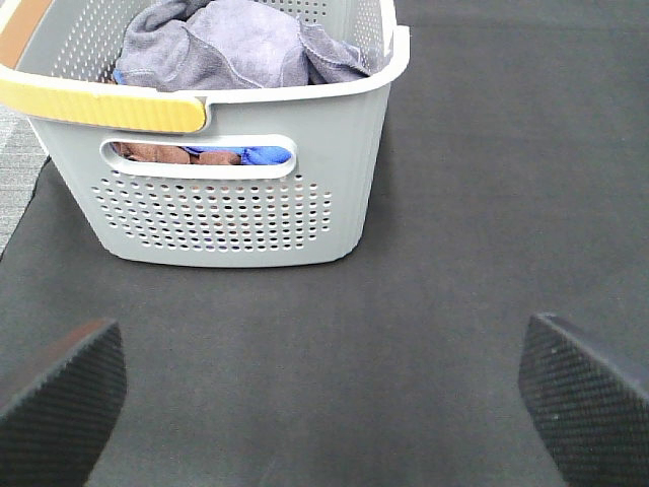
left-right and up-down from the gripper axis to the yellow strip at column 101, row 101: left 118mm / up 35mm
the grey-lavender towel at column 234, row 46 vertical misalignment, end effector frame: up 58mm
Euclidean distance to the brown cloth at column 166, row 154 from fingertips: 351mm
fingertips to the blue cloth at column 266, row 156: 321mm
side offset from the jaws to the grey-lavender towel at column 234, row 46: left 81mm
